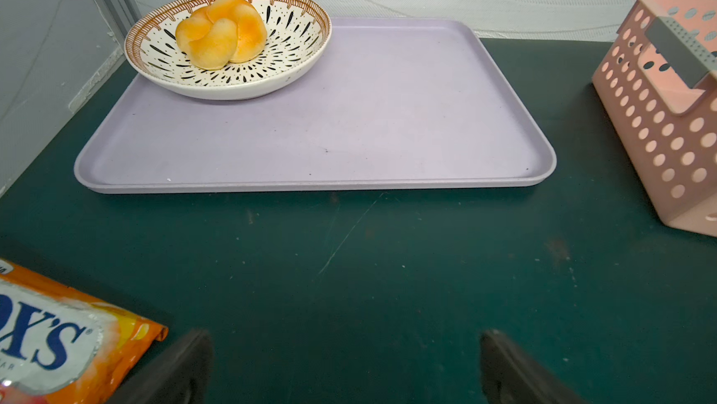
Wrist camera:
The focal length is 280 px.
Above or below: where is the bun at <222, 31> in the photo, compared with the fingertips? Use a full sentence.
In the photo, the bun at <222, 31> is above the fingertips.
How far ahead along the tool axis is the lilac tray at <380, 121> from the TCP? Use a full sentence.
Counting only the direction the gripper points, the lilac tray at <380, 121> is ahead of the jaw tips by 7.8 in.
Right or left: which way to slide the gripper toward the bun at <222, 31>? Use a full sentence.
Compared with the jaws, the bun at <222, 31> is off to the left.
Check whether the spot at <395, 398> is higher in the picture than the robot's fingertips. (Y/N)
N.
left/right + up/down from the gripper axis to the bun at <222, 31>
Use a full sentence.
To center the bun at <222, 31> on the tool axis, the gripper moves 4.8 in to the left and 3.7 in up.
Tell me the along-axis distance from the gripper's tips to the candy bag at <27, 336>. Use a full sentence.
The gripper's remaining advance to be level with the candy bag at <27, 336> is 1.1 in.
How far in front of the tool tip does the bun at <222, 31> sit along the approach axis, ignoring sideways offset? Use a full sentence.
The remaining forward travel before the fingers are even with the bun at <222, 31> is 10.0 in.
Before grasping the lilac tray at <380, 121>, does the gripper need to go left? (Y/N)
N.
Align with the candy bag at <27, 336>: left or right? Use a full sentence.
Compared with the jaws, the candy bag at <27, 336> is off to the left.
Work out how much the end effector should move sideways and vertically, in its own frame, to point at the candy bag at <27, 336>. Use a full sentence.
The sideways and vertical offset from the gripper's axis to the candy bag at <27, 336> is 6.0 in to the left and 1.2 in down.
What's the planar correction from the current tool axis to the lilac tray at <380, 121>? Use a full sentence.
The alignment correction needed for the lilac tray at <380, 121> in the end effector's frame is 1.3 in to the right and 0.9 in up.
